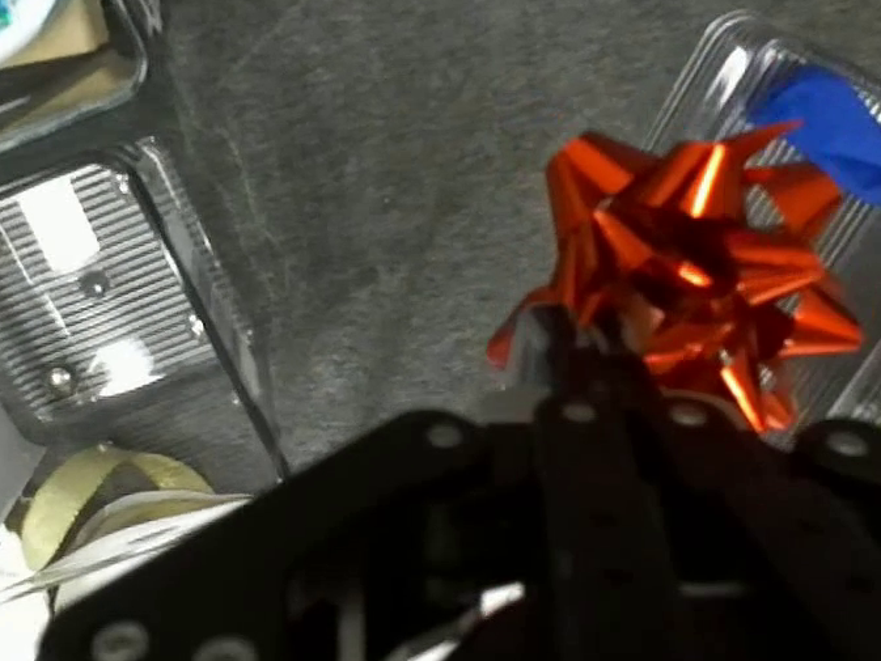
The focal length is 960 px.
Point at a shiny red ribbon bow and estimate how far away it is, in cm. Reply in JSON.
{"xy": [698, 253], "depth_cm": 15.9}
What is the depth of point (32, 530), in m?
0.289
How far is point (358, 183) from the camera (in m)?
0.297
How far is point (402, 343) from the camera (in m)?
0.318
